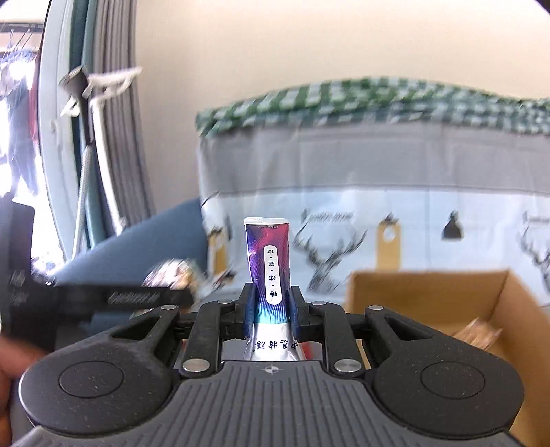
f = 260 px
- distance from camera to the purple snack stick pack @ (269, 265): 122 mm
- the spot at pixel (309, 435) depth value: 36 mm
- far object the wrapped snack @ (478, 332) vs the green checked cloth @ (378, 100): The green checked cloth
